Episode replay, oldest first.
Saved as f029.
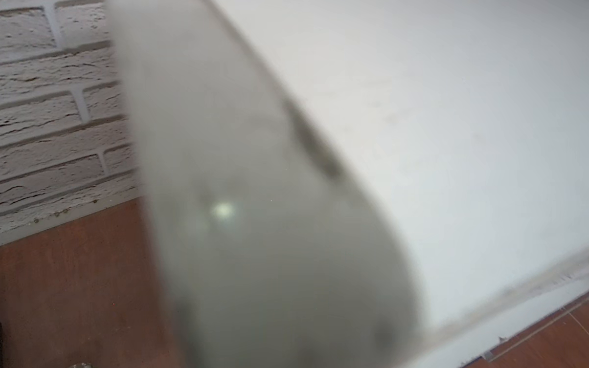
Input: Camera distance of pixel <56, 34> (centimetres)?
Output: 31.0 cm
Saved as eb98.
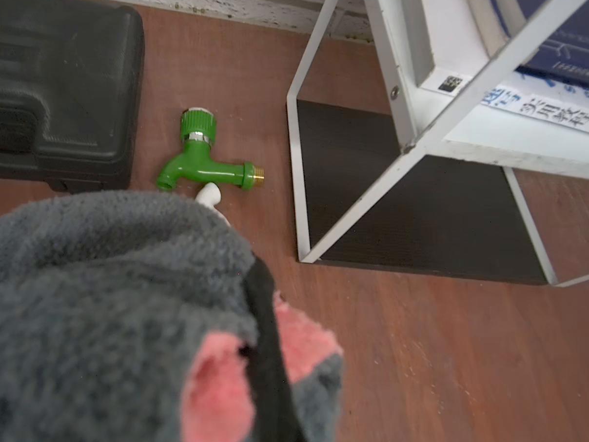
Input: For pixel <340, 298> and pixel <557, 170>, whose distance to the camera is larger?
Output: pixel <340, 298>
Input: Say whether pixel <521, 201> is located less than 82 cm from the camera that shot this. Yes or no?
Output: yes
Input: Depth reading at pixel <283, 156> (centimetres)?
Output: 37.6 cm
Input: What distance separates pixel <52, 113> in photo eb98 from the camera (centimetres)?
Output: 22.8 cm
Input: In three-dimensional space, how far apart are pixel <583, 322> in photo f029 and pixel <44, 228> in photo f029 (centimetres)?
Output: 70.5 cm
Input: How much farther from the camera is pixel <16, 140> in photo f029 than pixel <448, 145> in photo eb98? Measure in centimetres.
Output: 15.1 cm
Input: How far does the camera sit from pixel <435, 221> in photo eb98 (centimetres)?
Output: 41.0 cm
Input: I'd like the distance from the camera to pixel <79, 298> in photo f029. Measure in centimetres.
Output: 36.3 cm
